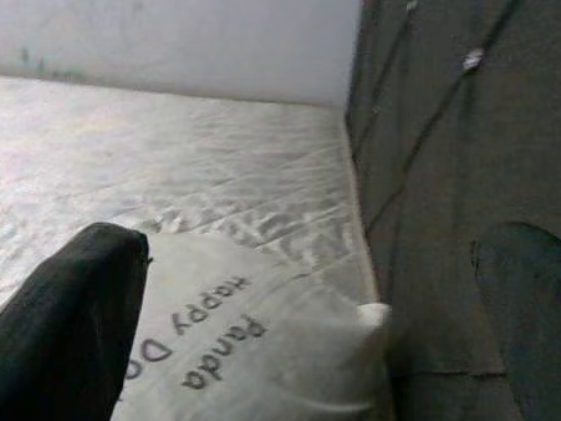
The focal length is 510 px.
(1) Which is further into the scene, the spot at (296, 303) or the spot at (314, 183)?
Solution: the spot at (314, 183)
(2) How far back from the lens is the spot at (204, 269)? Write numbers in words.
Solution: forty-five centimetres
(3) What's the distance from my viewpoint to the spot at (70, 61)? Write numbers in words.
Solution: one hundred twenty-five centimetres
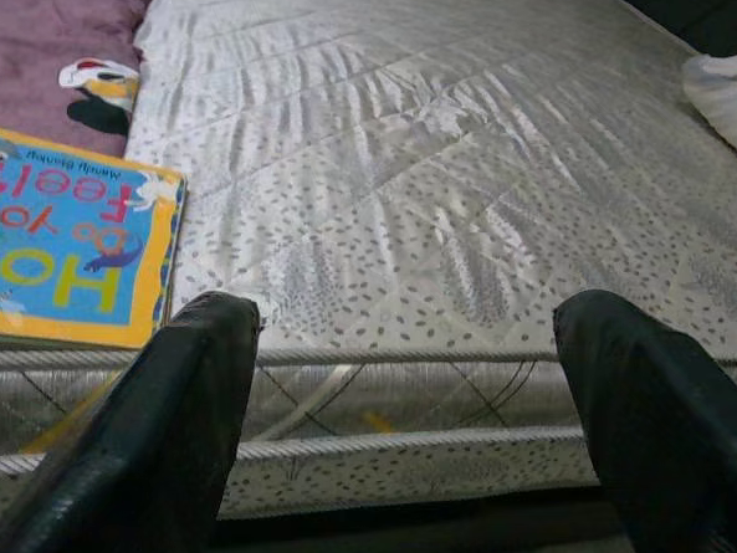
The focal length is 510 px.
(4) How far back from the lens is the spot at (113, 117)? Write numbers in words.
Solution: forty-nine centimetres
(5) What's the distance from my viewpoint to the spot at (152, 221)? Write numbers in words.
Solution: forty centimetres
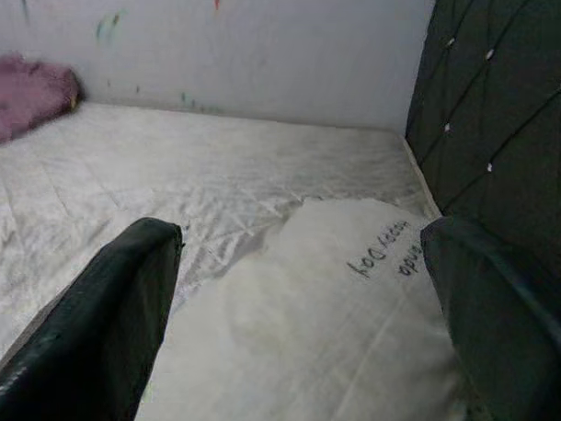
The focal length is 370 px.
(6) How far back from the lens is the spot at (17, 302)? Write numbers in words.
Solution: fifty-seven centimetres
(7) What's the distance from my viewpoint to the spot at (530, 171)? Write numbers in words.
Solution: fifty-three centimetres
